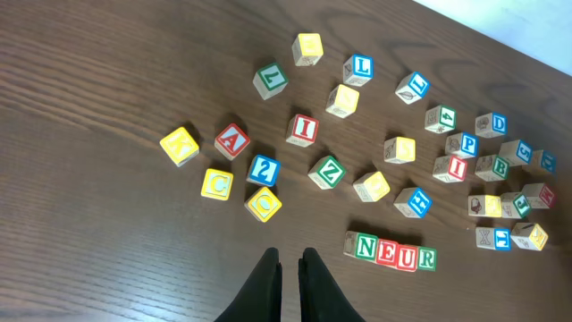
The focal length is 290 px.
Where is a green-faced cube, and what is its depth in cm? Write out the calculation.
Position in the image: (271, 80)
Edge pixels: (256, 88), (284, 72)
Size in the image = sqrt((284 - 256)**2 + (88 - 72)**2) = 32 px
True size ~ 4.0 cm
Distance from the camera = focal length * true size / size in the image = 290 * 4.0 / 32 = 36.2 cm
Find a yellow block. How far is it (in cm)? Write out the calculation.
Position in the image: (217, 183)
Edge pixels: (204, 182), (231, 187)
Size in the image = sqrt((231 - 204)**2 + (187 - 182)**2) = 27 px
True size ~ 3.0 cm
Distance from the camera = focal length * true size / size in the image = 290 * 3.0 / 27 = 32.2 cm
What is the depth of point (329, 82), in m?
0.410
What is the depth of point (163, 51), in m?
0.351
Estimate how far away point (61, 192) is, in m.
0.299
